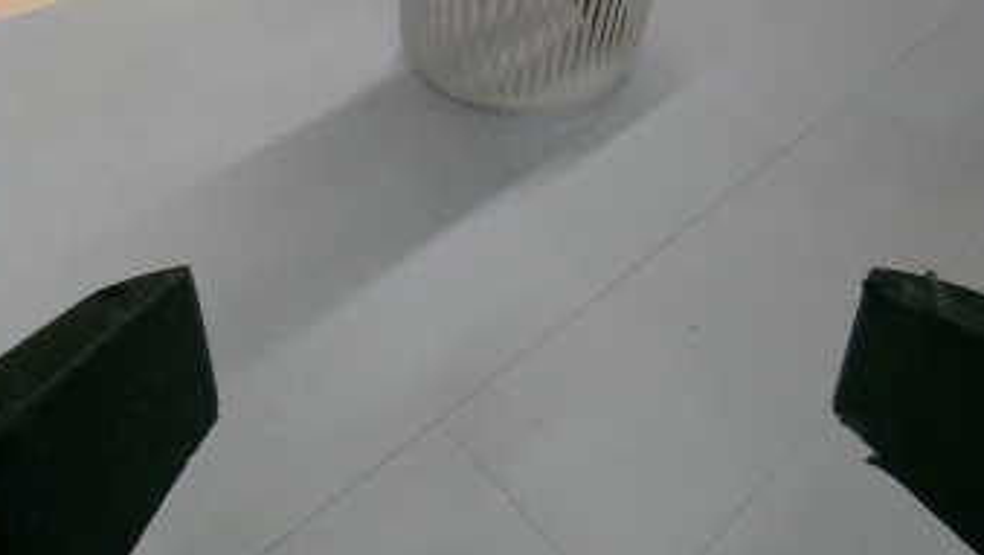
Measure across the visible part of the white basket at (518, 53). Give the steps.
True size ≈ 11.1 cm
Edges: (407, 55), (634, 55)
Size in the image = 634 − 407 = 227 px
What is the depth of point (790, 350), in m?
0.254
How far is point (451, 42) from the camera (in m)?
0.283
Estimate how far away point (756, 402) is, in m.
0.239
